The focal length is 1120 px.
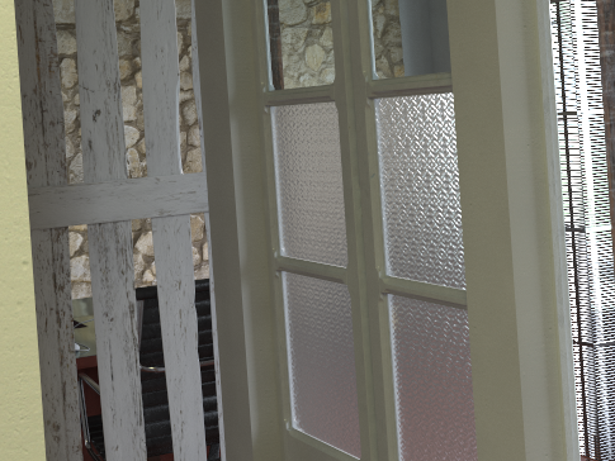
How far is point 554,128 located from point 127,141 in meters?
4.48

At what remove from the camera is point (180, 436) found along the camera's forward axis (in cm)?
338

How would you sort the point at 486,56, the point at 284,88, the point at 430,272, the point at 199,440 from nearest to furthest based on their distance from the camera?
the point at 486,56
the point at 430,272
the point at 284,88
the point at 199,440

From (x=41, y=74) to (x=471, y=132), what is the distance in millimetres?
1507

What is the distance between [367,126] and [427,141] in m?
0.21

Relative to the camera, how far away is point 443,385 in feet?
7.81

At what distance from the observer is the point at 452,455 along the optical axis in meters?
2.38

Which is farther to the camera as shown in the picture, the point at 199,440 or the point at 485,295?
the point at 199,440

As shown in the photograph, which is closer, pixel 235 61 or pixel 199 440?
pixel 235 61

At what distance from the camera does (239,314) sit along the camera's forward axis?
2998mm

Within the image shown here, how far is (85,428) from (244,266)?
1.33 m

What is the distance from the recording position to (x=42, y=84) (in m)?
3.10

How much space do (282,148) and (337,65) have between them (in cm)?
38

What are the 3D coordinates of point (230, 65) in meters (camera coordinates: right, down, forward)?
(-0.20, -0.43, 2.91)

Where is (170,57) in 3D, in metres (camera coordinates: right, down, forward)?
(-0.40, -0.51, 3.28)

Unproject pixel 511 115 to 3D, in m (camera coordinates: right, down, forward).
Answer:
(0.35, -0.20, 1.97)

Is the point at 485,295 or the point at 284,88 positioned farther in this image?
the point at 284,88

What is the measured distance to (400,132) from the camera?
94.8 inches

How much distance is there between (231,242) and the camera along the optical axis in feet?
9.82

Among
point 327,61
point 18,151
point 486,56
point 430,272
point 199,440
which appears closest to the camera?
point 18,151

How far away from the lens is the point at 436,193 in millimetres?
2318

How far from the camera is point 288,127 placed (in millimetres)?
2843

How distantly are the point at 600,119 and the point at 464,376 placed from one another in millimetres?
1891
